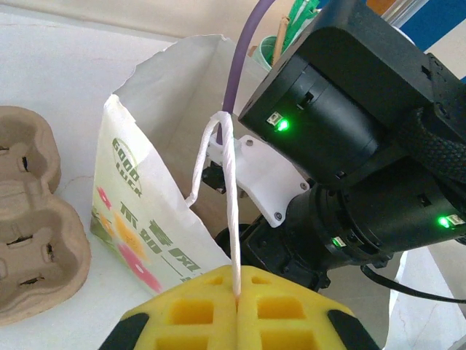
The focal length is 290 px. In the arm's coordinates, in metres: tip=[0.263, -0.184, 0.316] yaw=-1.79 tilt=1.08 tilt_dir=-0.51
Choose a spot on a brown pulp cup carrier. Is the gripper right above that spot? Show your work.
Brown pulp cup carrier: pixel (44, 244)
Where the gripper would land: (116, 331)
Gap right in the image ≈ -0.091 m
Gap up in the image ≈ 0.075 m
Image right, in the arm's axes = (cos(yaw), sin(yaw)) = (cos(-1.79), sin(-1.79)) = (-0.217, -0.976)
Image up, in the arm's axes = (-sin(yaw), cos(yaw)) = (0.976, -0.217)
Move = gap right * image right + gap up * image up = -0.091 * (-0.217, -0.976) + 0.075 * (0.976, -0.217) = (0.093, 0.073) m
Goal = tip + move = (0.263, -0.184) + (0.093, 0.073) = (0.356, -0.111) m
Length of the move = sqrt(0.093^2 + 0.073^2) = 0.118 m
Lined up (within 0.02 m)? 0.118 >= 0.02, so no
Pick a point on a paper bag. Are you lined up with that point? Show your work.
Paper bag: pixel (144, 162)
Where the gripper would land: (116, 331)
Gap right in the image ≈ -0.030 m, after correcting for the viewing angle (in raw pixels, the point is right of the landing spot)
Gap up in the image ≈ 0.070 m
Image right, in the arm's axes = (cos(yaw), sin(yaw)) = (cos(-1.79), sin(-1.79)) = (-0.217, -0.976)
Image up, in the arm's axes = (-sin(yaw), cos(yaw)) = (0.976, -0.217)
Move = gap right * image right + gap up * image up = -0.030 * (-0.217, -0.976) + 0.070 * (0.976, -0.217) = (0.075, 0.014) m
Goal = tip + move = (0.263, -0.184) + (0.075, 0.014) = (0.338, -0.170) m
Length of the move = sqrt(0.075^2 + 0.014^2) = 0.076 m
Lined up (within 0.02 m)? 0.076 >= 0.02, so no
